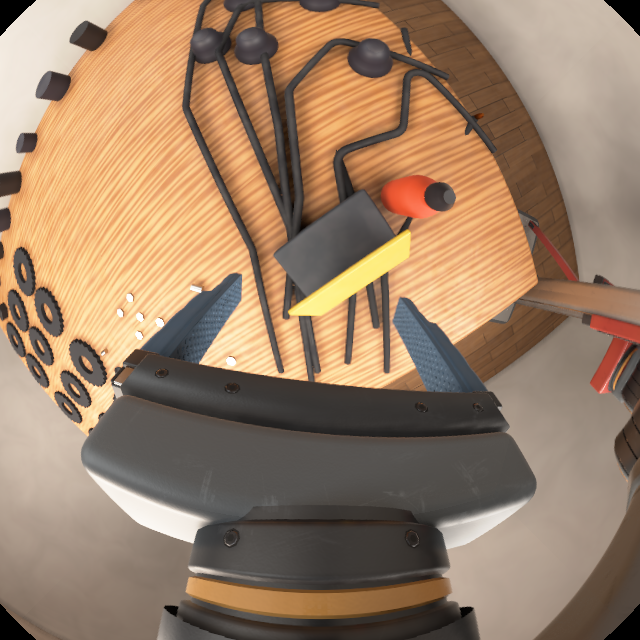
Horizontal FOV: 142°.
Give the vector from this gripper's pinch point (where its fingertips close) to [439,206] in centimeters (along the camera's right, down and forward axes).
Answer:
(13.7, -11.2, 4.7)

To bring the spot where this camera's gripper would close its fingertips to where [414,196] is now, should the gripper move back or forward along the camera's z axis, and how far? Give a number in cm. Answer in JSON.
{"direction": "forward", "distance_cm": 8.6}

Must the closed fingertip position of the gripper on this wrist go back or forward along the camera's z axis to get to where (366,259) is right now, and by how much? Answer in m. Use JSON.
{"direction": "forward", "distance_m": 0.115}

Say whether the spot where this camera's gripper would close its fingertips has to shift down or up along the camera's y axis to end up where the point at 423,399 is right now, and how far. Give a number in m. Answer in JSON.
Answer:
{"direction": "down", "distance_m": 0.044}

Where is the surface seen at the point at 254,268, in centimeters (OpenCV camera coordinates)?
(-12.5, -9.8, 47.5)

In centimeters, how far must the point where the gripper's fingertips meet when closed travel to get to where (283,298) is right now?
32.2

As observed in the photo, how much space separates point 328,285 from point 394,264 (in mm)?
153

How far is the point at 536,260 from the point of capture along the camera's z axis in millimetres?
1169

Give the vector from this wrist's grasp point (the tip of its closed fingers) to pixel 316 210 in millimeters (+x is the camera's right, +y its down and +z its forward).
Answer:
(-6, -182, 235)

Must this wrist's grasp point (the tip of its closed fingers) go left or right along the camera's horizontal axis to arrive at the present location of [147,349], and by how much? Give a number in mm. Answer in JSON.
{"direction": "left", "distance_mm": 74}

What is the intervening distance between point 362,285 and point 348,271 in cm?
11.6

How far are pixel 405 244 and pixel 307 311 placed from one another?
177mm

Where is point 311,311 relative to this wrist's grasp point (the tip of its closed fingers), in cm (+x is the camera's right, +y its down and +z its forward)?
(-1.4, 0.4, 20.2)

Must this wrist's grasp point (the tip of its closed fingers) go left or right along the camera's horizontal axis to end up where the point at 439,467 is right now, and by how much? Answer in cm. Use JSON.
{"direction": "right", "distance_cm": 3.0}

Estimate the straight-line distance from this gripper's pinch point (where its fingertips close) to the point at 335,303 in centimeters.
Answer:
25.0

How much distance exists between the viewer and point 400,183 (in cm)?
32.1

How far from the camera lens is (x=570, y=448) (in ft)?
2.599

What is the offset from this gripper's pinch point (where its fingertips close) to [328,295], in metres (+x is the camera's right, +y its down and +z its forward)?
(0.012, -0.018, 0.167)

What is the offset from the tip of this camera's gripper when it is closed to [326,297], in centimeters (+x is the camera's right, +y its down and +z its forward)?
(1.0, -1.5, 17.1)

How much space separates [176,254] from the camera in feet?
1.562
